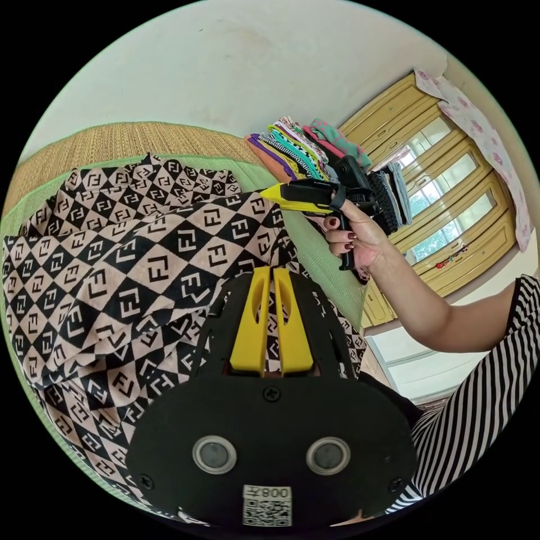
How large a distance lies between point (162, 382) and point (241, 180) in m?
0.509

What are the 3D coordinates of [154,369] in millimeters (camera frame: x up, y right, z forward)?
(-110, -137, 130)

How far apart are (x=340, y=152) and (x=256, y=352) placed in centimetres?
109.6

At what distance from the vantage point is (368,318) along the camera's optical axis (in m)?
1.570

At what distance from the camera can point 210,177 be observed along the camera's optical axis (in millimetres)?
327

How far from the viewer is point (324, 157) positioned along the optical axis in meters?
0.552

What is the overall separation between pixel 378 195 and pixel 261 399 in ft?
3.573

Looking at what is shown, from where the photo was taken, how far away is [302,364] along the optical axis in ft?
0.204

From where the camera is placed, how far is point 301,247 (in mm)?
441

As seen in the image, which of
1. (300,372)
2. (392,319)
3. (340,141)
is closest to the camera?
(300,372)

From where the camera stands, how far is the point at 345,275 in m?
0.532

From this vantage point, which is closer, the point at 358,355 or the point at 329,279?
the point at 358,355

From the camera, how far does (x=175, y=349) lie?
0.514 ft

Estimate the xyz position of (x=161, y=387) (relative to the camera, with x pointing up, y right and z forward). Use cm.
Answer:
(-13.0, -12.9, 12.4)

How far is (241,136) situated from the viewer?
63.4 cm

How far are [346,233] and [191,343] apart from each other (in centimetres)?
25.1

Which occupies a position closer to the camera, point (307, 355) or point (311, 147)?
point (307, 355)
